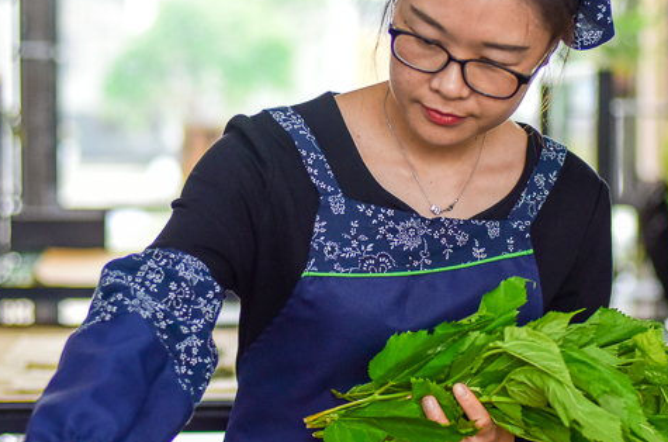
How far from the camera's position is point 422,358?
1.38 metres

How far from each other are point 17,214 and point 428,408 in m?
3.44

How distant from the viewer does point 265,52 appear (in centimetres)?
597

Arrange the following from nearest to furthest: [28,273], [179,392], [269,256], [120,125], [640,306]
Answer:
[179,392], [269,256], [28,273], [640,306], [120,125]

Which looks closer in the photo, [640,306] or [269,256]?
[269,256]

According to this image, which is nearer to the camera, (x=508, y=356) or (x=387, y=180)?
(x=508, y=356)

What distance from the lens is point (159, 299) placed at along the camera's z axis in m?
1.32

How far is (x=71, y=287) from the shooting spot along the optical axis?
11.6 ft

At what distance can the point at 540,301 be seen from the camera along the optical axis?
63.8 inches

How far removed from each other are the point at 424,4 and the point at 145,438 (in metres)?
0.56

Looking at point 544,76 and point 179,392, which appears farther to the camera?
point 544,76

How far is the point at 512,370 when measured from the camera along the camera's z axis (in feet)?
4.19

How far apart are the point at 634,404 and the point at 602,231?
18.9 inches

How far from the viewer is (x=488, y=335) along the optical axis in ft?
4.35

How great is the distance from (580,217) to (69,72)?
14.7 ft

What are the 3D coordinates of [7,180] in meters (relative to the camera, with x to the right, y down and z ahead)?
(-1.42, -0.17, 5.83)

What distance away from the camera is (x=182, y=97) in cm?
599

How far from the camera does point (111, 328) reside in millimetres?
1270

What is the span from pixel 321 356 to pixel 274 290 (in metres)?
0.09

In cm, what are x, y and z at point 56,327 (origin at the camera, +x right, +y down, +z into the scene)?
(-61, 23, 294)

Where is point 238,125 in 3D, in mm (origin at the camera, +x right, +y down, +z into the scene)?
(-113, -112, 1577)

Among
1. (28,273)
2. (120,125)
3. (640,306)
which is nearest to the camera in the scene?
(28,273)

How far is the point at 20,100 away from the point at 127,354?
467 centimetres
